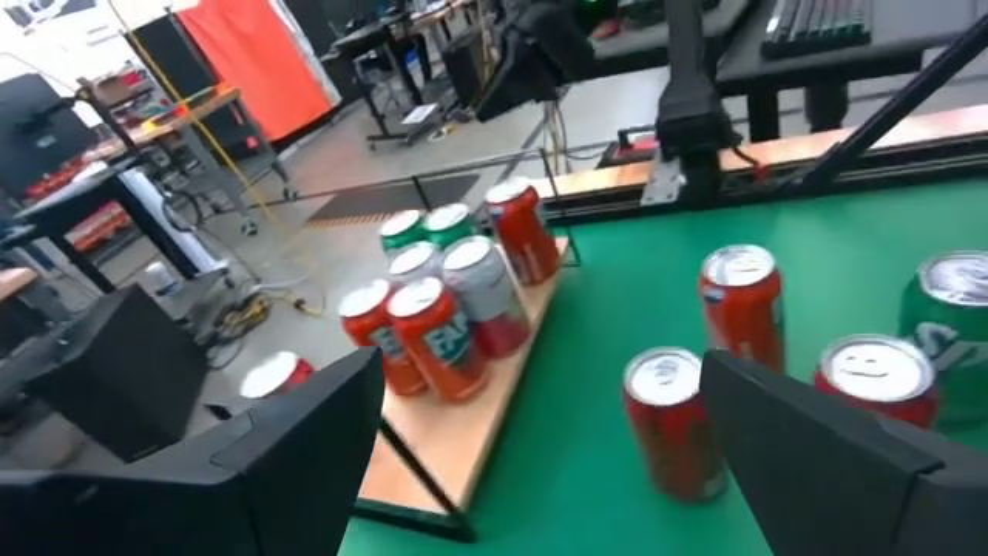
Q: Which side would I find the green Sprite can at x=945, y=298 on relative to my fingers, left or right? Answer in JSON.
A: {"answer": "right"}
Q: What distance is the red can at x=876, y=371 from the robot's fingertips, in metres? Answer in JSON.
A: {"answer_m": 0.290}
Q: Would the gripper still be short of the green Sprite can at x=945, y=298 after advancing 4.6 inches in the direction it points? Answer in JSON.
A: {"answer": true}
